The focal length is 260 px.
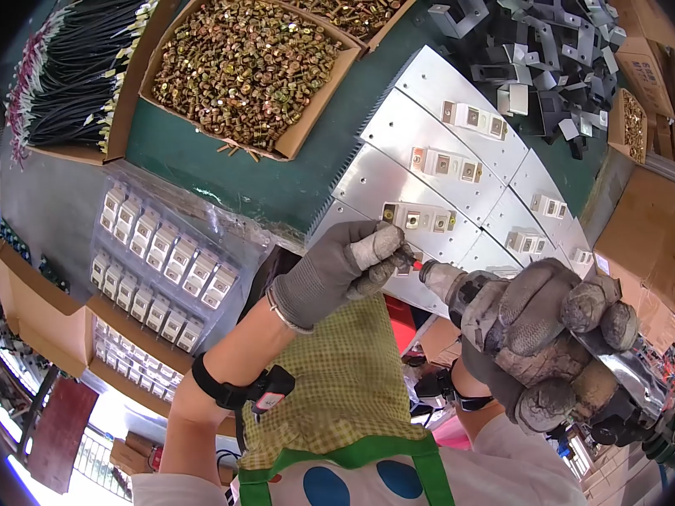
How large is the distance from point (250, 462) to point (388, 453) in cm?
13.2

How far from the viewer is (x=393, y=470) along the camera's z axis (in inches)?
6.82

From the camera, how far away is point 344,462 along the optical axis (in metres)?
0.18

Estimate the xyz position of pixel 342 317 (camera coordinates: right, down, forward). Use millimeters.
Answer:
(9, 132, 520)

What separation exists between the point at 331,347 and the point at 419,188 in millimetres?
317

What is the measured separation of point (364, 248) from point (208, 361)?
0.628 ft

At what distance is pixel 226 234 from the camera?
320mm

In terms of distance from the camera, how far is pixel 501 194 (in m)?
0.28

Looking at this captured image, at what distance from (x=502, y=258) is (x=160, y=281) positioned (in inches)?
20.14

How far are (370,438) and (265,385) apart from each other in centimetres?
13.0

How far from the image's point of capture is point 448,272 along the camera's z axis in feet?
0.49

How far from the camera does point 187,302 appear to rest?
339 mm

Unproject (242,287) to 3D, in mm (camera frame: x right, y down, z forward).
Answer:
(-135, 49, 349)

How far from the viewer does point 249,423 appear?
0.35m

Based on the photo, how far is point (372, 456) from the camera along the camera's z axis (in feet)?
0.58

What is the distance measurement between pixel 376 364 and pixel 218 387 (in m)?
0.30

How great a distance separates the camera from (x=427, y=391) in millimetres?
260

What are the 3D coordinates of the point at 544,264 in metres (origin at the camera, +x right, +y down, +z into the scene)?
(0.102, 0.006, 0.098)
